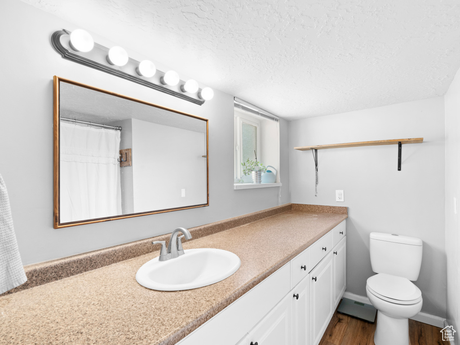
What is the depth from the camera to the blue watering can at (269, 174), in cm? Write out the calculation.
Edges: (268, 165), (268, 183)
Real size across the view ≈ 19.2 cm
Apparent size = 183 − 165 = 18 px
Focal length ≈ 240 px
Distance = focal length × real size ÷ apparent size = 240 × 19.2 ÷ 18 = 256.0 cm
